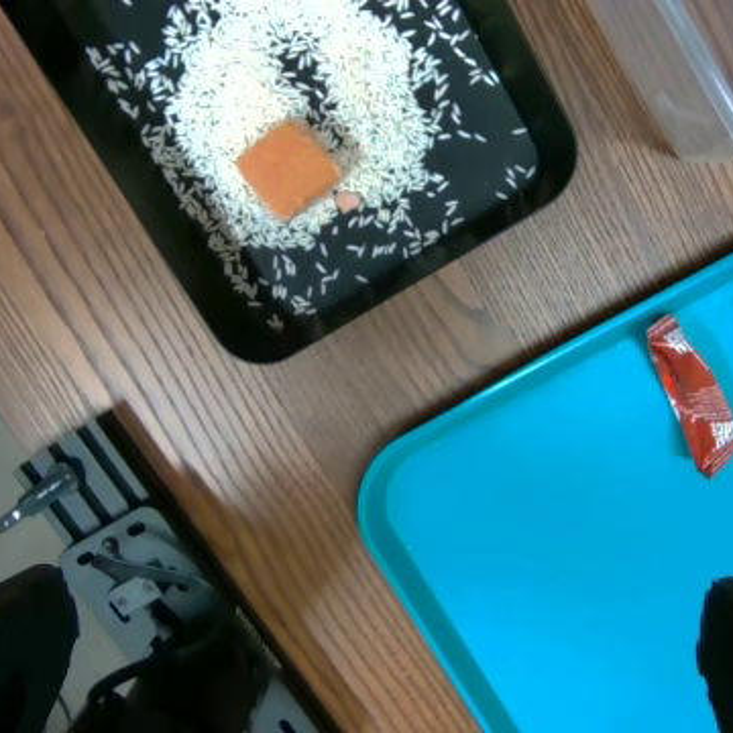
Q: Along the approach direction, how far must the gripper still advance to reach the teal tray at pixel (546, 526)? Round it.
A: 22 cm
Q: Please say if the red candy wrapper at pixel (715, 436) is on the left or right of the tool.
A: right
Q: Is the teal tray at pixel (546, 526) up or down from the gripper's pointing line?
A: down
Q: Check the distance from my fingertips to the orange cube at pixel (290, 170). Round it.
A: 25 cm
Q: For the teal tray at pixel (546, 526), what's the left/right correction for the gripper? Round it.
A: right by 9 cm
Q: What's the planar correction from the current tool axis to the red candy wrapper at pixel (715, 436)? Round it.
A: right by 16 cm / down by 10 cm
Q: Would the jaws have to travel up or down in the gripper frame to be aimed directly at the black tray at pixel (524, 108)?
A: up
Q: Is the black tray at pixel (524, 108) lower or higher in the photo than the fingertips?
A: higher
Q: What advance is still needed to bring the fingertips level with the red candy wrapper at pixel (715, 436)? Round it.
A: 21 cm
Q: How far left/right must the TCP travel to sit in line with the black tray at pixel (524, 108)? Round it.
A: right by 6 cm
